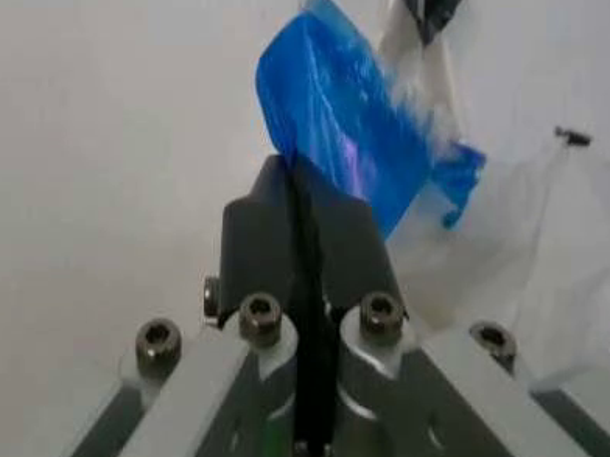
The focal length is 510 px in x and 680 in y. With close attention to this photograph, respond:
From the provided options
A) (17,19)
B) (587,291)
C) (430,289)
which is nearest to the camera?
(17,19)

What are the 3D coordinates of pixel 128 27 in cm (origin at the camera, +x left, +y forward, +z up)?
(13.6, 36.8, 11.6)

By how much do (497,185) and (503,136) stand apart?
0.036m

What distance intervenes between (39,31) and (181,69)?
0.108 meters

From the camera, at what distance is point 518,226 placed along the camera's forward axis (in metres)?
0.519

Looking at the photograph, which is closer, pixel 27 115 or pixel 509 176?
pixel 27 115

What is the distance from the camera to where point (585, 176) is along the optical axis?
0.530 metres

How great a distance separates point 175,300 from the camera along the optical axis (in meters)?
0.433

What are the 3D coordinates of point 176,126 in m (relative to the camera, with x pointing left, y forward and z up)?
(0.104, 0.398, 0.062)

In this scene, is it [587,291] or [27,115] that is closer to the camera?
[27,115]

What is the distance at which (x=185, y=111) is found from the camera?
39.7 cm

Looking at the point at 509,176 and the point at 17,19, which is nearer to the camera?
the point at 17,19

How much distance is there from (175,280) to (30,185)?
0.132 metres

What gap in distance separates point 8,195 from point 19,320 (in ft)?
0.269

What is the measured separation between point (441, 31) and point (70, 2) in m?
0.301

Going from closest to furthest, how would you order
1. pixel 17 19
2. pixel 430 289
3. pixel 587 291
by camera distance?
pixel 17 19
pixel 430 289
pixel 587 291

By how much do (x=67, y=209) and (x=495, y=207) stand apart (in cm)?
38.9

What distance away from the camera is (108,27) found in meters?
0.364

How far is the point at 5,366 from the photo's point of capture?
1.321ft

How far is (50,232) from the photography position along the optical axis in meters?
0.387

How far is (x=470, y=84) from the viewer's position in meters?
0.468

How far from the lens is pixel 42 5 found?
1.136 ft

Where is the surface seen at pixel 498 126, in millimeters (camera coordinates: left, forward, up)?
(-178, 487, 72)
